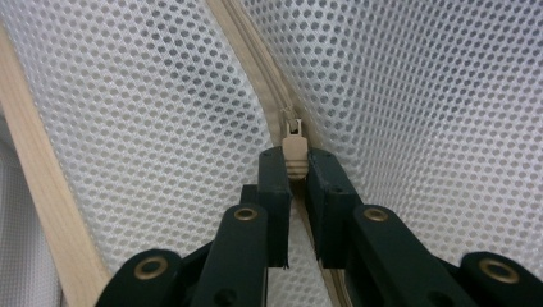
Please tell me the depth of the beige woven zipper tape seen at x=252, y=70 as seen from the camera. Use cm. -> ~11.6 centimeters
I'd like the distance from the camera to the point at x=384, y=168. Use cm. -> ~12.6 centimeters
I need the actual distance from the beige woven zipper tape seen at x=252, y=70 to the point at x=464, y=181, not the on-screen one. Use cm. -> ~10.9 centimeters
